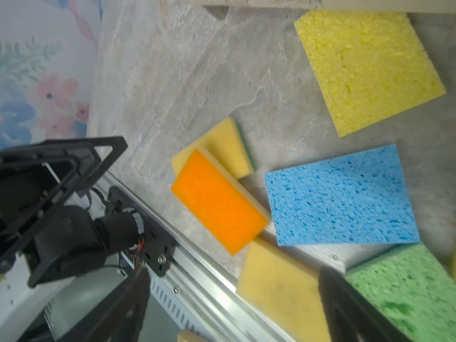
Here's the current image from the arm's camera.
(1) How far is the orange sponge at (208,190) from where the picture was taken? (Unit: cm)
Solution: About 23.6 cm.
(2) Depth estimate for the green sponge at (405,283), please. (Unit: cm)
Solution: About 16.3 cm.
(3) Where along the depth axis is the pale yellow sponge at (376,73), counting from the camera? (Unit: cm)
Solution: About 17.2 cm.
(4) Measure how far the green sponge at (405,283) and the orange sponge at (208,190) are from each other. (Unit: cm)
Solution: About 19.8 cm.
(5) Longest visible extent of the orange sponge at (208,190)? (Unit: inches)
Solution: About 4.5 in.
